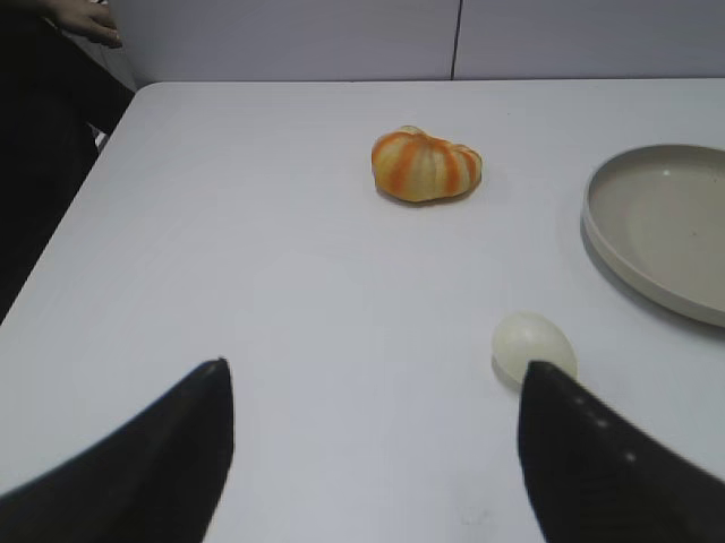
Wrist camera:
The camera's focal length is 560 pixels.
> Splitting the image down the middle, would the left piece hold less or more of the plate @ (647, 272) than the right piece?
Less
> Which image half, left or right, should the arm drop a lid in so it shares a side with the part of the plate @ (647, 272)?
Right
